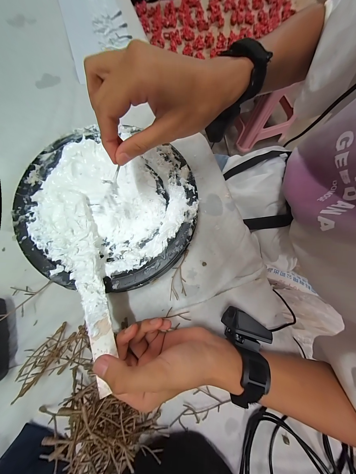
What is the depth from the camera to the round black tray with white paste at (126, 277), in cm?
26.5
